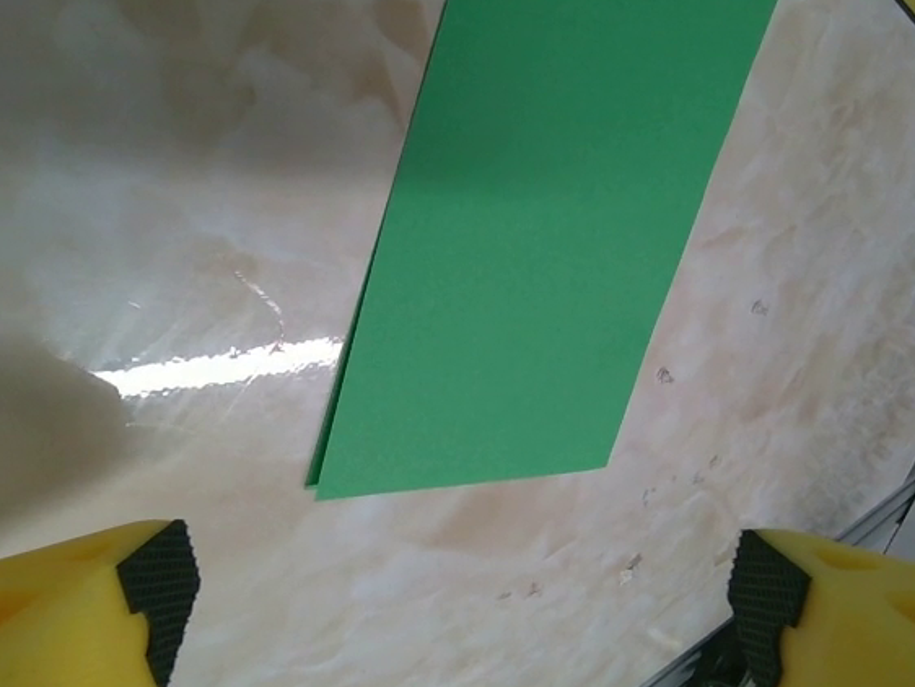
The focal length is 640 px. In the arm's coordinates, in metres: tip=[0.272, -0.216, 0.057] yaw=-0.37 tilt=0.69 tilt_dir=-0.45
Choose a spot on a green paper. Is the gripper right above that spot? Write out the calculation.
Green paper: pixel (593, 52)
Spot straight below the gripper: (317, 414)
Offset right in the image ≈ 0.067 m
Offset up in the image ≈ 0.062 m
Image right, in the arm's axes = (cos(yaw), sin(yaw)) = (cos(-0.37), sin(-0.37)) = (0.932, -0.362)
Image up, in the arm's axes = (-sin(yaw), cos(yaw)) = (0.362, 0.932)
Move = offset right × image right + offset up × image up = 0.067 × (0.932, -0.362) + 0.062 × (0.362, 0.932) = (0.085, 0.034) m
Target = tip + move = (0.272, -0.216) + (0.085, 0.034) = (0.357, -0.182) m
Length of the move = √(0.085² + 0.034²) = 0.092 m
Lined up (within 0.02 m)? 0.092 ≥ 0.02, so no
